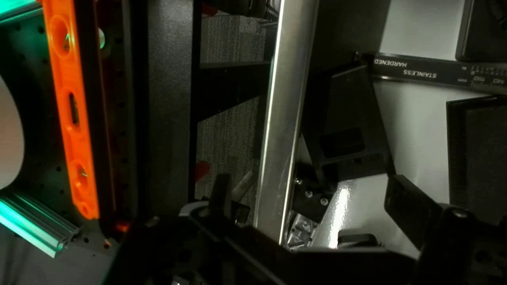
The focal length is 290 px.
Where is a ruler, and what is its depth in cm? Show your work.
Position in the image: (481, 77)
Endpoints: (433, 83), (435, 58)
Span in the image = √((435 − 433)² + (83 − 58)²) = 25 px
Real span ≈ 1.5 cm
Distance from the camera = focal length × real span / span in the image = 290 × 1.5 / 25 = 17.4 cm
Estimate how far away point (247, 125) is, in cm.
112.0
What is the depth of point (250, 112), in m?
1.102
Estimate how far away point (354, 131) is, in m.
0.169
